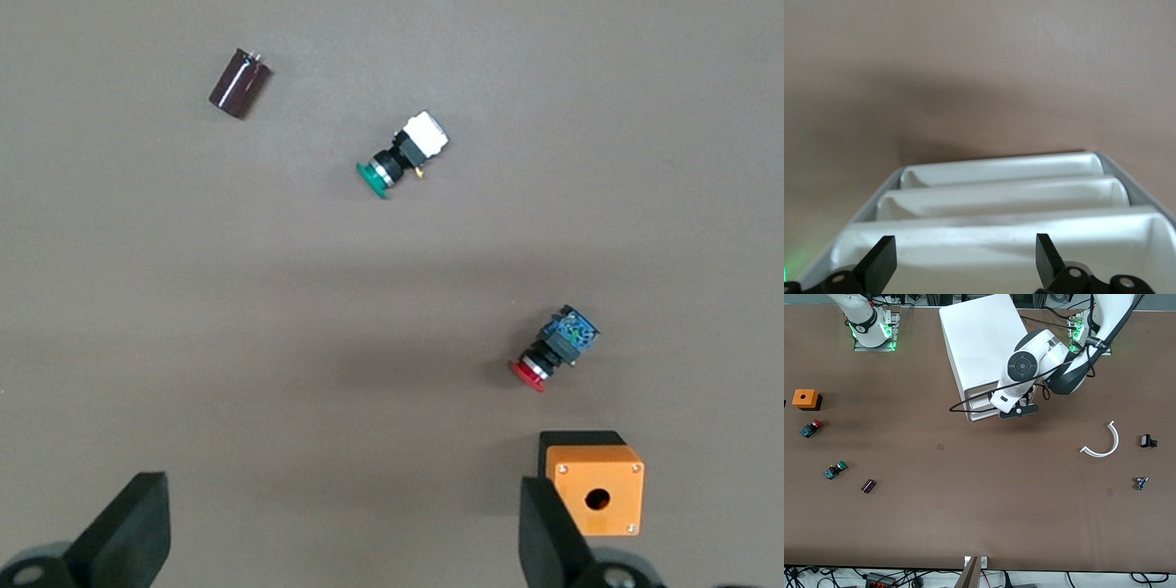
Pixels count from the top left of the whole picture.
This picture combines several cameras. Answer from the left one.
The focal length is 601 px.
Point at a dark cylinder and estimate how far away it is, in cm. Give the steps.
Pixel: (238, 82)
Endpoints: (225, 111), (256, 56)
Size in pixels = sqrt((256 - 225)^2 + (111 - 56)^2) = 63 px
Real size ≈ 5.3 cm
Depth = focal length * real size / size in pixels = 601 * 5.3 / 63 = 50.6 cm
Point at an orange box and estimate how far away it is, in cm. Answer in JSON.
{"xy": [596, 483], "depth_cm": 51.7}
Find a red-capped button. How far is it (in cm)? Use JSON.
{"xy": [552, 347], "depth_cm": 53.5}
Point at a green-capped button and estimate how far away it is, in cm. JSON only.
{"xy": [401, 156], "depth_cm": 50.9}
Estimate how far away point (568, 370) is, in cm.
56.4
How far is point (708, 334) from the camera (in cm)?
55.5
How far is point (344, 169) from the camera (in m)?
0.535
